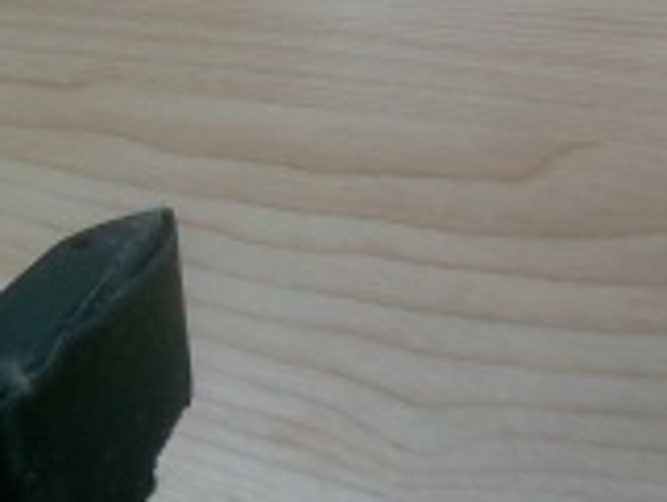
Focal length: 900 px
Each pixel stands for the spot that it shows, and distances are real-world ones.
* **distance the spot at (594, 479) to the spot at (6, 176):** 161 mm
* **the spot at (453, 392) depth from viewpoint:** 158 mm
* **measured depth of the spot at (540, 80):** 201 mm
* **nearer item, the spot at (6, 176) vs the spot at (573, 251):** the spot at (573, 251)
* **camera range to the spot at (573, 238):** 171 mm
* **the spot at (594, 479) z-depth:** 141 mm
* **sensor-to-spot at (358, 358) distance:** 169 mm
